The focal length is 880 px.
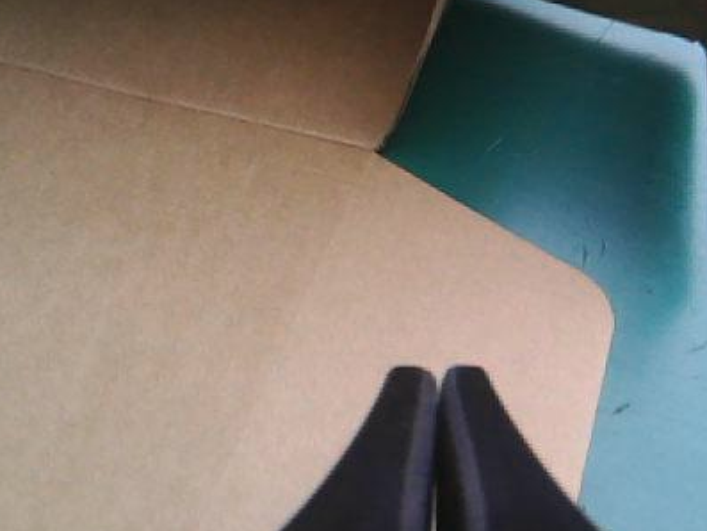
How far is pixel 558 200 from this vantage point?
0.298m

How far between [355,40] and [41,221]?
0.133 m

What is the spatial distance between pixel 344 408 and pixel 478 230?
0.247ft

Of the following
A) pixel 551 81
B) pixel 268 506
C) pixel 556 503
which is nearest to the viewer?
pixel 556 503

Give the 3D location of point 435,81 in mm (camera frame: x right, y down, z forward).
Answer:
(31, -70, 329)

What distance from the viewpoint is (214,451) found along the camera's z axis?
264 mm

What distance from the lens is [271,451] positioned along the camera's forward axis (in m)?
0.262

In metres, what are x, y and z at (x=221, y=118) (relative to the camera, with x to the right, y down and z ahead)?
(-0.049, -0.054, 0.327)

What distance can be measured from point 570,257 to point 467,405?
191mm

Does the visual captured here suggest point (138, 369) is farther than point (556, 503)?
Yes

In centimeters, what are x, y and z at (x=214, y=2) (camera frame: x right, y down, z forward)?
(-5.6, -10.7, 35.7)

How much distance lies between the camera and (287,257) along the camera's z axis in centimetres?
29.5

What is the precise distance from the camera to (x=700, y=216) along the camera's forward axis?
11.43 inches

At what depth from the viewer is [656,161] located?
303 mm

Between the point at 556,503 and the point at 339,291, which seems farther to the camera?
the point at 339,291

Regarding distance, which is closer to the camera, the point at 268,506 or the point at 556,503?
the point at 556,503

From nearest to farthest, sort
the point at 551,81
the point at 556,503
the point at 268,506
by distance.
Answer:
the point at 556,503 → the point at 268,506 → the point at 551,81

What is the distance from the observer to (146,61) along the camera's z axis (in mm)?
343

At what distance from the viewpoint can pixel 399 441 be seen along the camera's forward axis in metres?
0.097

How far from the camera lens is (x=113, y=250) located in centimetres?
30.1

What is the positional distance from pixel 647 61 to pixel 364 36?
110 millimetres

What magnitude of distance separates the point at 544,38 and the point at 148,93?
0.153m

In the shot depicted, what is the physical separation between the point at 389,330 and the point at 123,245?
0.311 ft
